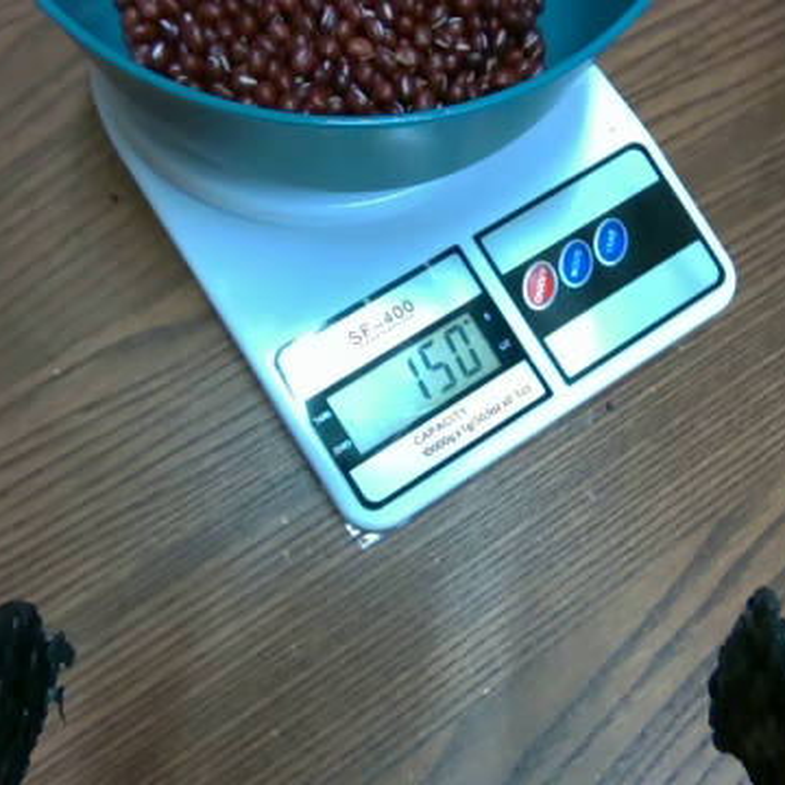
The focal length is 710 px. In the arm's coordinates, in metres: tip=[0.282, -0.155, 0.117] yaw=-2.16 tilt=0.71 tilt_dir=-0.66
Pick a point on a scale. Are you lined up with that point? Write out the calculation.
Scale: at (245, 260)
Where the gripper would land if lowered straight down: (372, 607)
Error right in the picture: about -0.041 m
Error up in the picture: about 0.103 m
Picture right, in the arm's axes = (cos(yaw), sin(yaw)) = (cos(-2.16), sin(-2.16)) = (-0.556, -0.831)
Picture up, in the arm's axes = (-sin(yaw), cos(yaw)) = (0.831, -0.556)
Move = error right * picture right + error up * picture up = -0.041 * (-0.556, -0.831) + 0.103 * (0.831, -0.556) = (0.108, -0.023) m
Goal = tip + move = (0.282, -0.155) + (0.108, -0.023) = (0.390, -0.178) m
Length of the move = sqrt(0.108^2 + (-0.023)^2) = 0.110 m
Lined up (within 0.02 m)? 0.110 >= 0.02, so no
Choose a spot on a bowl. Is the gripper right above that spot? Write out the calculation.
Bowl: at (352, 125)
Where the gripper would land if lowered straight down: (372, 607)
Error right in the picture: about -0.008 m
Error up in the picture: about 0.095 m
Picture right, in the arm's axes = (cos(yaw), sin(yaw)) = (cos(-2.16), sin(-2.16)) = (-0.556, -0.831)
Picture up, in the arm's axes = (-sin(yaw), cos(yaw)) = (0.831, -0.556)
Move = error right * picture right + error up * picture up = -0.008 * (-0.556, -0.831) + 0.095 * (0.831, -0.556) = (0.083, -0.046) m
Goal = tip + move = (0.282, -0.155) + (0.083, -0.046) = (0.365, -0.201) m
Length of the move = sqrt(0.083^2 + (-0.046)^2) = 0.095 m
Lined up (within 0.02 m)? 0.095 >= 0.02, so no
